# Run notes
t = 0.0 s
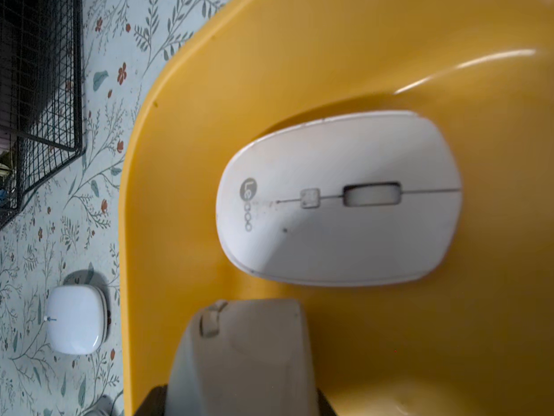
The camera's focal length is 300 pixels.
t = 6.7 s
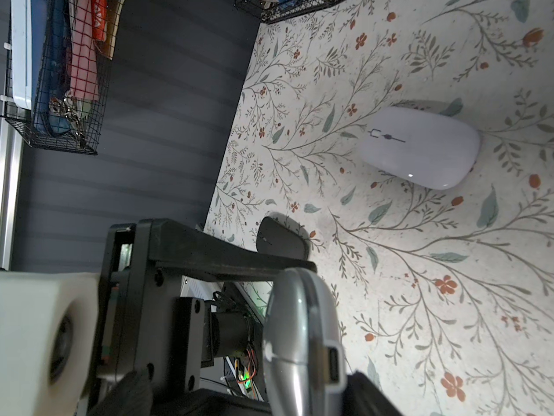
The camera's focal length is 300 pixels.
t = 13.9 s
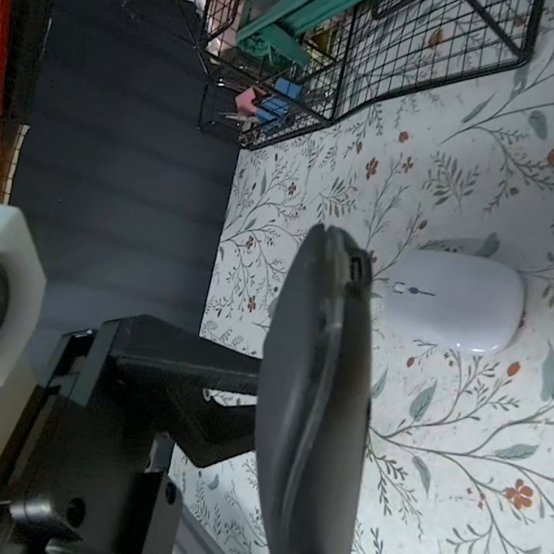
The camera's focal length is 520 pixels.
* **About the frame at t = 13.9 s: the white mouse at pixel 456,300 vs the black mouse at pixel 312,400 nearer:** The black mouse.
